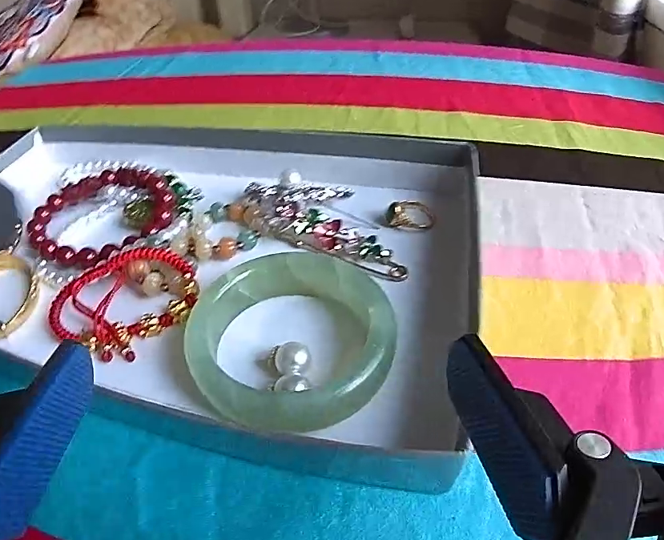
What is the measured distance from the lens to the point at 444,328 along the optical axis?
19.7 centimetres

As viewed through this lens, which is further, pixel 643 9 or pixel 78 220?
pixel 643 9

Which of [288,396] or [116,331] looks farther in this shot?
[116,331]

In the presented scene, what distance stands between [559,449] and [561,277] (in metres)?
0.163

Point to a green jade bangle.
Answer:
(293, 343)

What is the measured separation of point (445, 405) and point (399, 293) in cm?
5.8

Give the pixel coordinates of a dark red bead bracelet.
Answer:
(101, 215)

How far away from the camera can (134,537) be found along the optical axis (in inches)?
5.40

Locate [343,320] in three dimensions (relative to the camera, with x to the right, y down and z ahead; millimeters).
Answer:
(5, 20, 197)

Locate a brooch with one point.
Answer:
[317, 223]

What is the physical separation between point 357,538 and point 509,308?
0.387ft

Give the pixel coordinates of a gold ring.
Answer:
(409,215)

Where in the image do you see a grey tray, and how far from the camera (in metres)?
(469, 263), 0.192 metres

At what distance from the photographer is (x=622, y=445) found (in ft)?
0.507

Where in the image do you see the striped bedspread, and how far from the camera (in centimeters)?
[629,311], 20.1 centimeters

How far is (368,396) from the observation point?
16.4cm

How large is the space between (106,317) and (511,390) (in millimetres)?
177

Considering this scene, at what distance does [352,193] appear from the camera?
10.37 inches

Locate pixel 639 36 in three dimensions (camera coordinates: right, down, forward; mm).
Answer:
(438, -301, 532)

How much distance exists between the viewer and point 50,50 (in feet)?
2.580

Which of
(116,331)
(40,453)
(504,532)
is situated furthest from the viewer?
(116,331)

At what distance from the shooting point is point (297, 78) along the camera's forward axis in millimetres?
407

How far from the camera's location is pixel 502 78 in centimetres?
39.7
